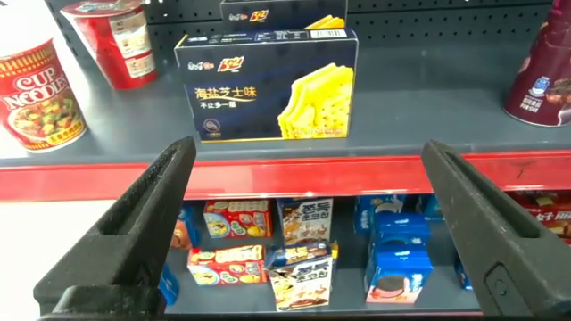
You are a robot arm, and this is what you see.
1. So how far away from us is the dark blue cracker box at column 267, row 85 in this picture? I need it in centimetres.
27.2 centimetres.
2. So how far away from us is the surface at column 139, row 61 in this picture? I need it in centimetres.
41.6 centimetres.
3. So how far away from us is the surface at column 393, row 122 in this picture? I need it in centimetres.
33.1 centimetres.
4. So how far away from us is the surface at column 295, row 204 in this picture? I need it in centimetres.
58.2 centimetres.
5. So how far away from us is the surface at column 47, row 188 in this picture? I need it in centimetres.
34.0 centimetres.
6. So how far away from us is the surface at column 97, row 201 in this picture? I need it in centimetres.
34.7 centimetres.
